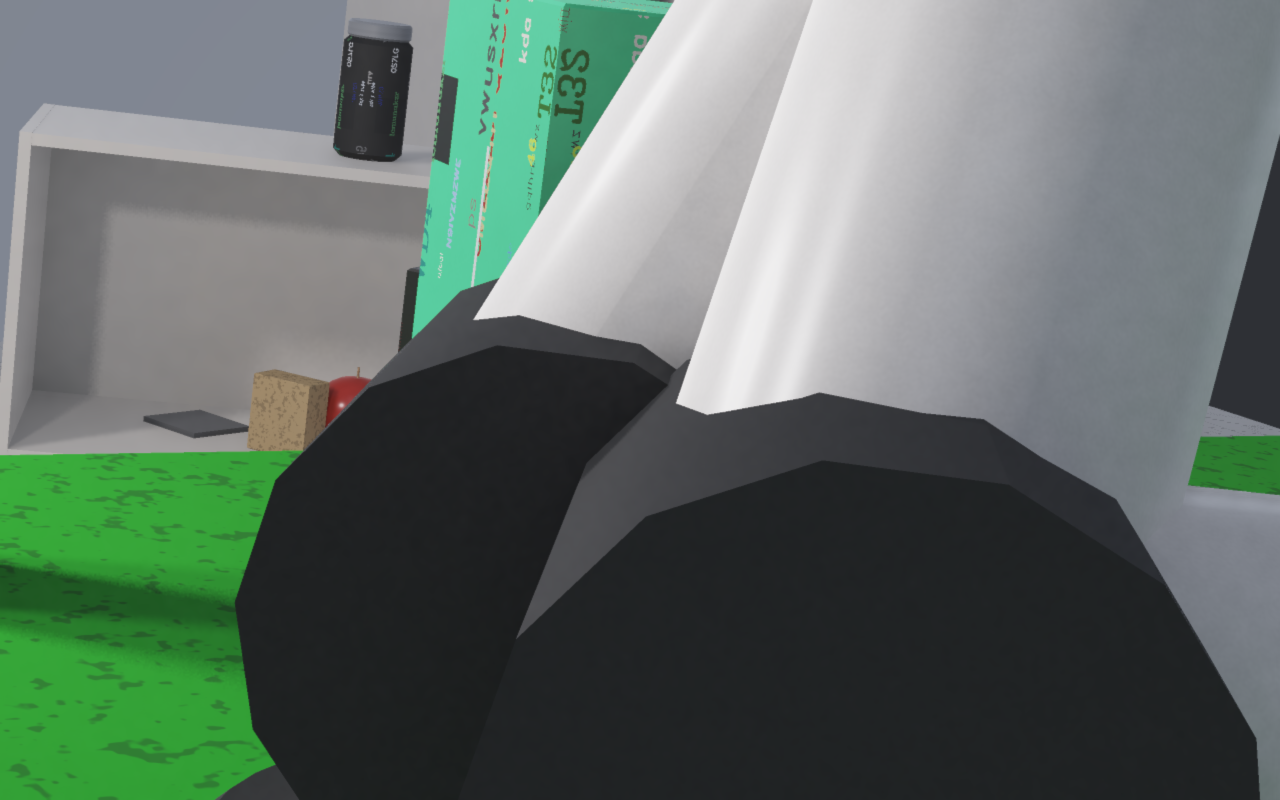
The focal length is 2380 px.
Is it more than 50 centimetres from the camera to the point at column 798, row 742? no
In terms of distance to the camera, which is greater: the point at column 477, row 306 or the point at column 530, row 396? the point at column 477, row 306
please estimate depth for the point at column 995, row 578 28.8 centimetres
